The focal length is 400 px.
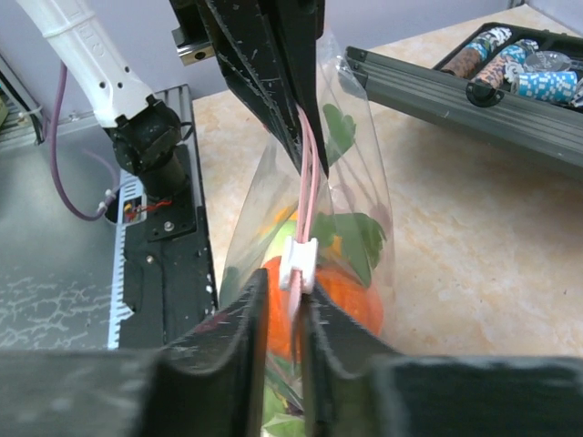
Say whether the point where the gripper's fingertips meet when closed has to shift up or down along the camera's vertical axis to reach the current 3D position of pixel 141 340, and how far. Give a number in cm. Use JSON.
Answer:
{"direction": "down", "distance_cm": 11.8}

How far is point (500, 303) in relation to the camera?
40.6 centimetres

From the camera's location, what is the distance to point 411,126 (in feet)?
2.009

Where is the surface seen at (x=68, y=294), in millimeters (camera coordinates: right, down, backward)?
(-288, 99, -508)

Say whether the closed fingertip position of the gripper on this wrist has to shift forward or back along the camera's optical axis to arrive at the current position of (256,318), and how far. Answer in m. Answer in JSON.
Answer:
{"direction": "back", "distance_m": 0.053}

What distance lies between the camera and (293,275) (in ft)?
0.453

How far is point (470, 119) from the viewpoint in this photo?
14.06 inches

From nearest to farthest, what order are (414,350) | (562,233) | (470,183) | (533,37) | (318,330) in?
1. (318,330)
2. (414,350)
3. (562,233)
4. (470,183)
5. (533,37)

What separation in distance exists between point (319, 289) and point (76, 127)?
32.06 inches

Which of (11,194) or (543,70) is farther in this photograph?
(11,194)

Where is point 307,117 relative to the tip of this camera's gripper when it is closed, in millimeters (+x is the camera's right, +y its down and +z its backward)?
(10, -67, -28)

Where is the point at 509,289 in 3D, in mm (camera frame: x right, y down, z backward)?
(233, 76, -415)

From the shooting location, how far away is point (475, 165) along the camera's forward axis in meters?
0.537

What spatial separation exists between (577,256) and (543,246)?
0.112 ft

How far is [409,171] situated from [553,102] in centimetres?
20.8

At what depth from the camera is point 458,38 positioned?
2.475 ft

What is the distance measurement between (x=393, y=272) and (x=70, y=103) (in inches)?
28.34

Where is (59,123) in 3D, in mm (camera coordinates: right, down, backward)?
(-468, -192, -794)

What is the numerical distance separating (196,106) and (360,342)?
2.452ft

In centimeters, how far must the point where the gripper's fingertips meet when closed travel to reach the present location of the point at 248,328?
6.1

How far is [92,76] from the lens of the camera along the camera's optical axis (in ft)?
1.461

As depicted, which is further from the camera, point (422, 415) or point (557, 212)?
point (557, 212)

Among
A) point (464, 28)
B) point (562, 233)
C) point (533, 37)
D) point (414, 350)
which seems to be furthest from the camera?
point (464, 28)

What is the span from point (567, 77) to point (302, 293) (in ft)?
1.847

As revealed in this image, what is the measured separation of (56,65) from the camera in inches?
28.54

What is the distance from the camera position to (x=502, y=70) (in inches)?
21.84

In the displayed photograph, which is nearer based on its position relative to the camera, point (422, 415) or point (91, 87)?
point (422, 415)
